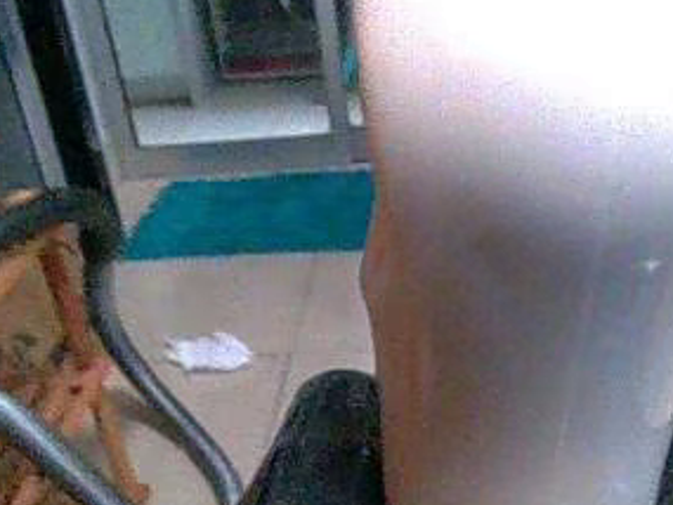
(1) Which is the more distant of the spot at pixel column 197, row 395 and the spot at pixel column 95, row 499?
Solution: The spot at pixel column 197, row 395
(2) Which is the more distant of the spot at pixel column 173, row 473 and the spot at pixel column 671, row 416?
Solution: The spot at pixel column 173, row 473
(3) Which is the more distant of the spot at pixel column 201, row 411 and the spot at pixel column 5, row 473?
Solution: The spot at pixel column 201, row 411
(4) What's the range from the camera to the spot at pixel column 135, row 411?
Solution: About 125 cm
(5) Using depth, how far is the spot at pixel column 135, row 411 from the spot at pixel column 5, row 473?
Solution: About 42 cm
